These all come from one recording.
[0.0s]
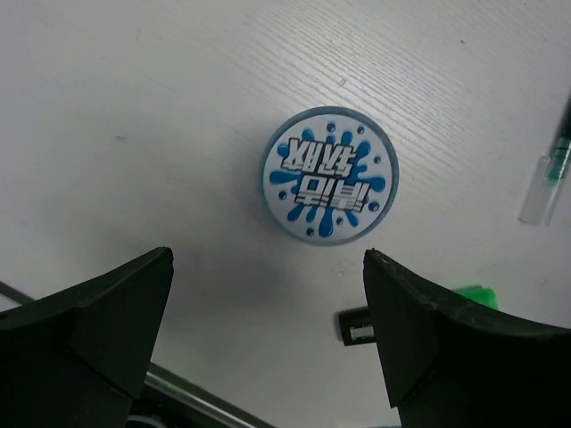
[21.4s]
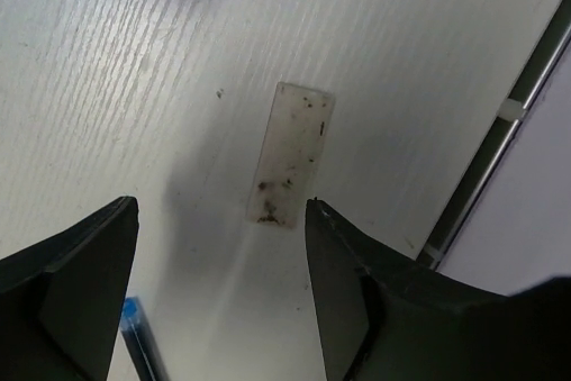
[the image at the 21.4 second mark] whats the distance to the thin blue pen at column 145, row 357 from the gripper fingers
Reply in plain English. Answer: Measured from the fingertips, the thin blue pen at column 145, row 357 is 0.091 metres away.
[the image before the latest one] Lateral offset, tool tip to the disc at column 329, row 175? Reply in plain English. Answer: Laterally, the disc at column 329, row 175 lies away from the gripper tips by 0.029 metres to the right.
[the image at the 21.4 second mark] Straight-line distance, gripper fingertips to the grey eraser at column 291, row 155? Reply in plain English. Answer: From the end effector fingertips to the grey eraser at column 291, row 155 it is 0.039 metres.
